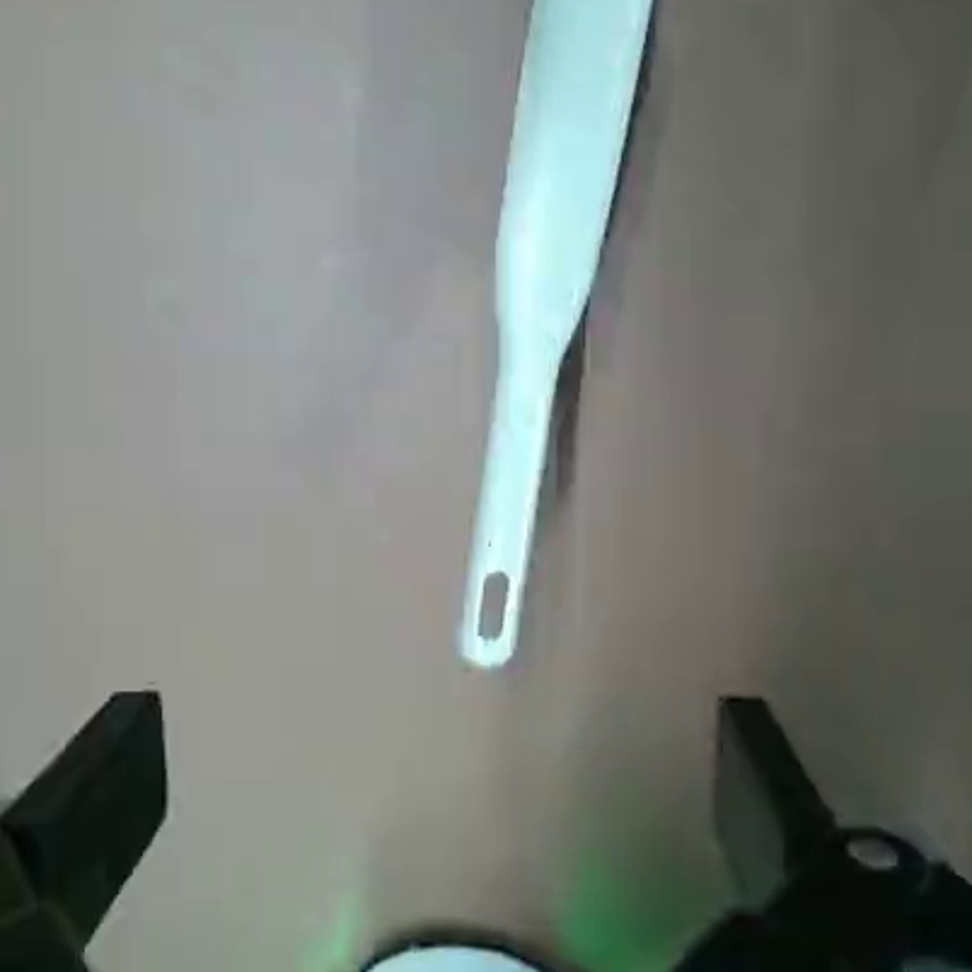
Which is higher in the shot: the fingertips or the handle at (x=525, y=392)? the handle at (x=525, y=392)
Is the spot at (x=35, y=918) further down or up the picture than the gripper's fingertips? down
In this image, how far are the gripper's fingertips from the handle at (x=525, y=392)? 23 centimeters
